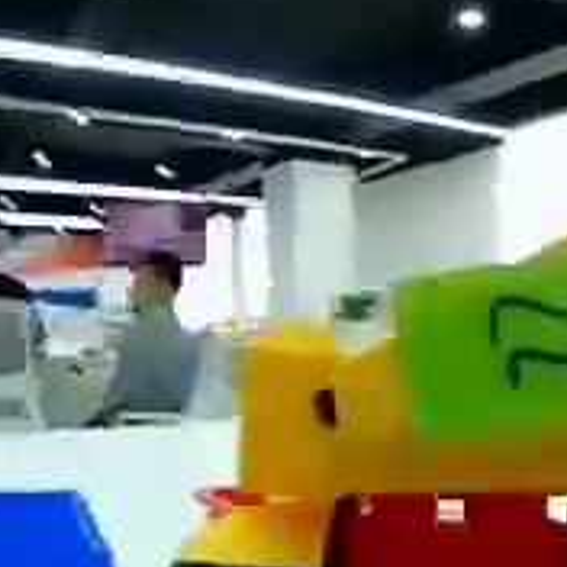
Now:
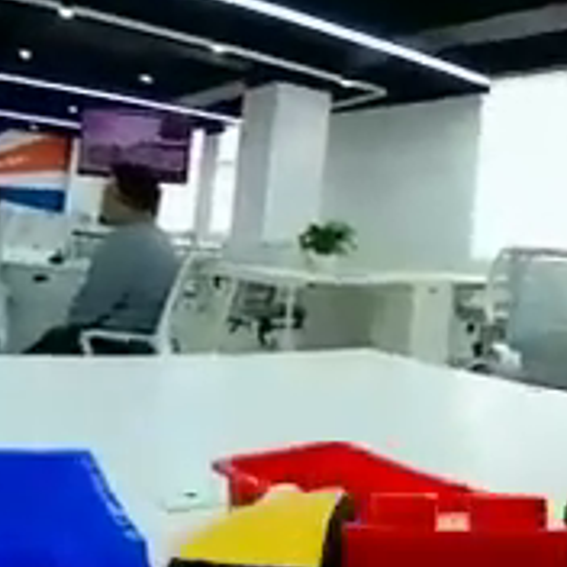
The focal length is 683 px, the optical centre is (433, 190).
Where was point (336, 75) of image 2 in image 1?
[352, 147]
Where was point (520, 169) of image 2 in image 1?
[541, 212]
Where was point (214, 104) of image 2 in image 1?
[234, 189]
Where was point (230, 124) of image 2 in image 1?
[252, 206]
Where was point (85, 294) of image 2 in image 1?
[115, 381]
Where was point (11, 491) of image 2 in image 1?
[7, 522]
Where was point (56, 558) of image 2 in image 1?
out of view
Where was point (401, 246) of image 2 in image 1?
hidden
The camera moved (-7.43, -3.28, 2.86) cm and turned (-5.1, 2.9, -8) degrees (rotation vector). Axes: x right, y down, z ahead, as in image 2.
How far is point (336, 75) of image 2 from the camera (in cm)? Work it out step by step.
Same point in image 1: (352, 147)
Lens distortion: small
Corrected for the turn = (352, 147) rotated by (5.1, -2.9, 8) degrees = (327, 72)
Shift in x = 327 − 336 = -9 px, too small to triangulate
Depth ≈ 558.5 cm
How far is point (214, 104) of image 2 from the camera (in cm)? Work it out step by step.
Same point in image 1: (234, 189)
Lens distortion: too large to triangulate
Depth ≈ 572.9 cm
